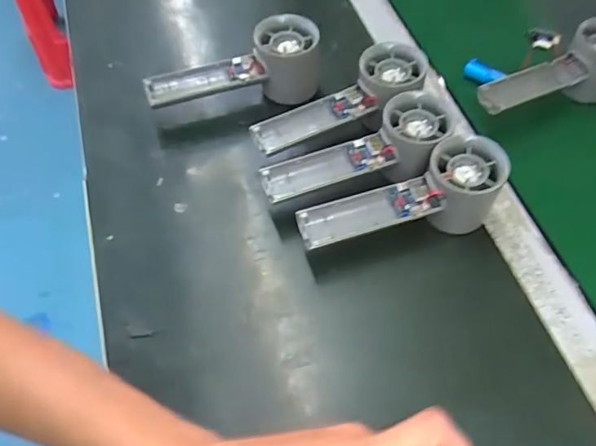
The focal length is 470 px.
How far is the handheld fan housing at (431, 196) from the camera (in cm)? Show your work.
Edge pixels: (305, 250), (505, 151)
True size ≈ 17.2 cm
Apparent size = √((505 - 305)² + (250 - 151)²) = 223 px
Depth = focal length · true size / apparent size = 470 · 17.2 / 223 = 36.3 cm
